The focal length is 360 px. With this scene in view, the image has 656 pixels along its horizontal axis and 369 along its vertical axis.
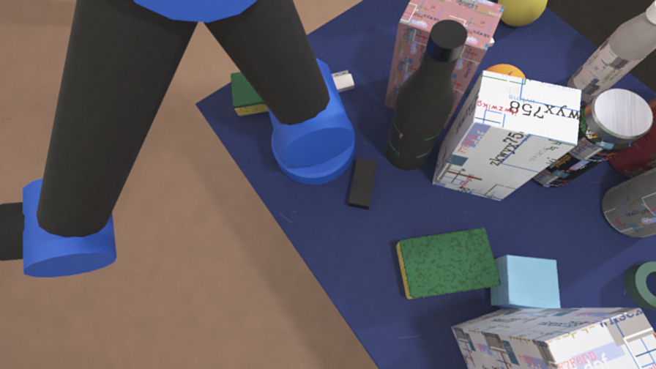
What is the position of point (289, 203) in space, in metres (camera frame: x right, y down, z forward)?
(-0.053, 0.027, 0.497)

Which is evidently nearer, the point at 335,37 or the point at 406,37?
the point at 406,37

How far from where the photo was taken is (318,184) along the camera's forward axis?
1.637 ft

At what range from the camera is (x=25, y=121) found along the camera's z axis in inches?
52.67

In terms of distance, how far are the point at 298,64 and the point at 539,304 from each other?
0.354m

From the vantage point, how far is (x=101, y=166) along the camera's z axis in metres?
0.306

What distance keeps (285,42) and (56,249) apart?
1.066 ft

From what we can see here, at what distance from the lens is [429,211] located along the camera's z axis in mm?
482

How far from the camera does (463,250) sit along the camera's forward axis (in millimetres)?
429

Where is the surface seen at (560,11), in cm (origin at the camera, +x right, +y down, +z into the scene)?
(55.3, -41.2, 85.3)

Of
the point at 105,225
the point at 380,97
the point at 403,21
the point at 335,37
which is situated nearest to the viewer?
the point at 403,21

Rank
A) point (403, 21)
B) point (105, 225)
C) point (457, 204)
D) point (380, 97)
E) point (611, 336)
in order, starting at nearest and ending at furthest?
point (611, 336), point (403, 21), point (105, 225), point (457, 204), point (380, 97)

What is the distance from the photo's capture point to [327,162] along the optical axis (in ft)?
1.563

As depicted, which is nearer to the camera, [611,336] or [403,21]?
[611,336]

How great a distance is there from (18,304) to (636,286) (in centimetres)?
151.6

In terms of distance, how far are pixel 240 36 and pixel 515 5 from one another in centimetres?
46.6

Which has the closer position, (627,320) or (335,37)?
(627,320)

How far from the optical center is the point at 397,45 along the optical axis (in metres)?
0.414

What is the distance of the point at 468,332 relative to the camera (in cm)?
37.4

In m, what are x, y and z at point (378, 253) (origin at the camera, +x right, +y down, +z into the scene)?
(0.065, 0.090, 0.468)

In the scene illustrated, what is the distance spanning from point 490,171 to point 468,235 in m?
0.082

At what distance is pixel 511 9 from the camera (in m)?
0.535

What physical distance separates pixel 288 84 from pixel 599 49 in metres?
0.426
